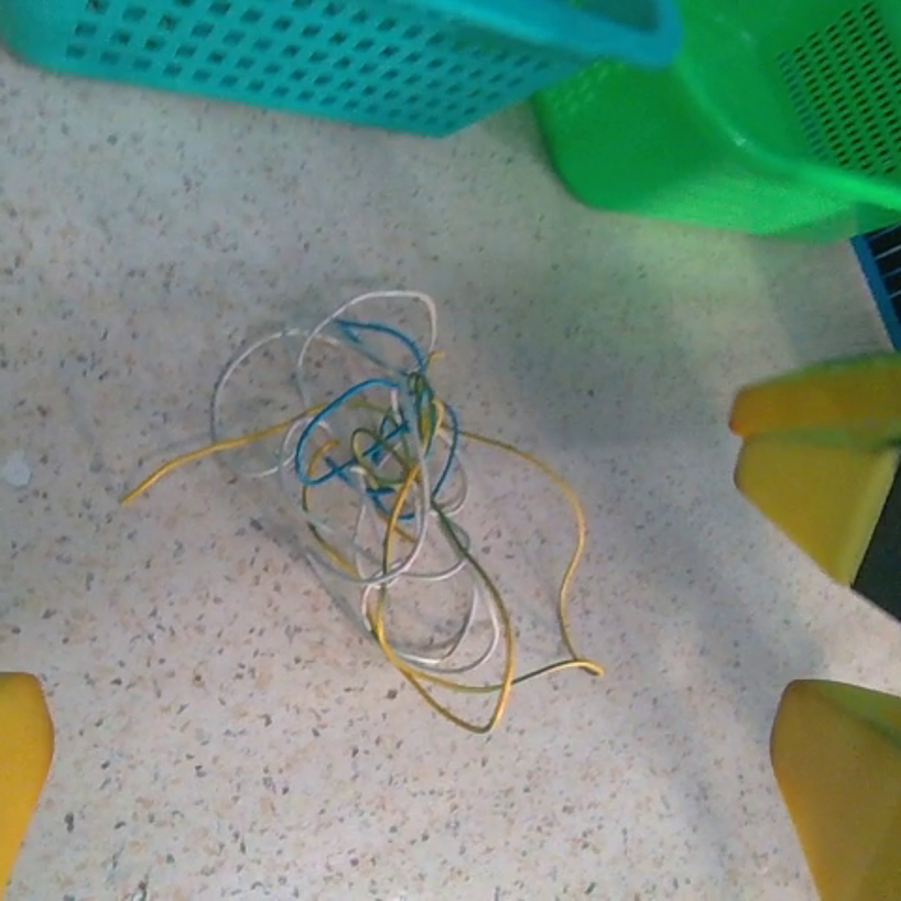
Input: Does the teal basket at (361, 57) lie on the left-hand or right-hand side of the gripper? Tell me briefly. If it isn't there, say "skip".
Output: The answer is left.
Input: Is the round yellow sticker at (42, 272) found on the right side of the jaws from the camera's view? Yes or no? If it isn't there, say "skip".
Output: skip
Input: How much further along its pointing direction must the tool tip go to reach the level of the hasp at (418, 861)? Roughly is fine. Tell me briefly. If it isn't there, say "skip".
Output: skip
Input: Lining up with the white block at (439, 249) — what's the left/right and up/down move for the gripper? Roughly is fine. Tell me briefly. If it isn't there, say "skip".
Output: skip
